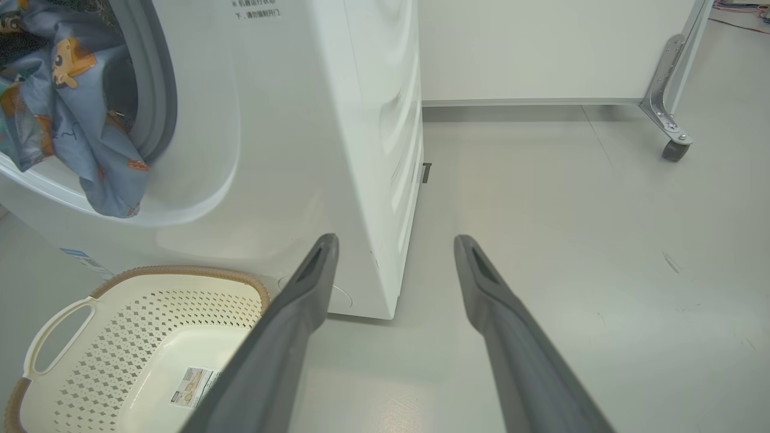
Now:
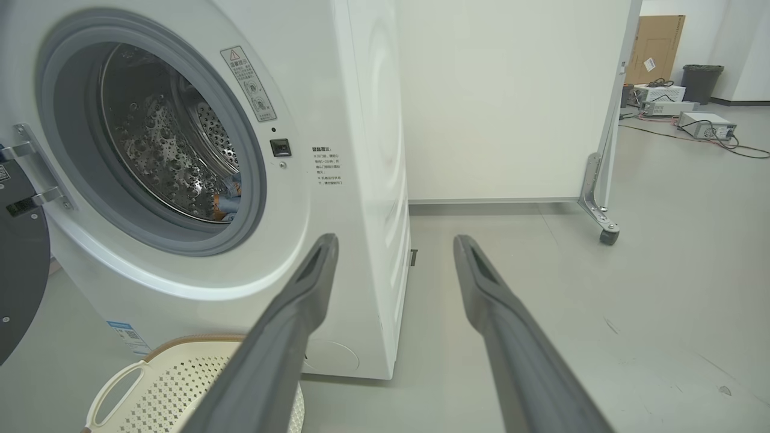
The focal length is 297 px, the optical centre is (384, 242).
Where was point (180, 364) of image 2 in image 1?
[143, 298]
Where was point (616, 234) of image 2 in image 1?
[686, 147]
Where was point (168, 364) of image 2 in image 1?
[127, 298]
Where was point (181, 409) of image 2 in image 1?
[155, 344]
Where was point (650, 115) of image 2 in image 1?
[729, 3]
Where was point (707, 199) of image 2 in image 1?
out of view
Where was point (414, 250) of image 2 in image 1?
[427, 164]
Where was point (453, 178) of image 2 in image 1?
[483, 70]
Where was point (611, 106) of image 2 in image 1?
out of view
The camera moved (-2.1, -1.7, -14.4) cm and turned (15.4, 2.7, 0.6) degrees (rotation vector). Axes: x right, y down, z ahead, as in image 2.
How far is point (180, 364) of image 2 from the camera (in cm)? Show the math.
Match in image 1: (143, 298)
Lens distortion: small
With the camera's turn undone = (143, 298) rotated by (-15.4, -2.7, -0.6) degrees = (94, 395)
Parallax in x = 94 - 180 = -86 px
Pixels from centre = 94 - 384 = -290 px
Depth = (focal length × move right - pixels from centre × move ahead) / parallax = (297 × (-2.1) - (-290) × (-14.4)) / (-86) = (-623.7 - 4176) / (-86) = -4799.7 / (-86) = 55.8 cm
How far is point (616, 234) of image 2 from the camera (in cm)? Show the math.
Match in image 1: (686, 147)
Lens distortion: too large to triangulate
Depth by eye ≈ 90.3 cm
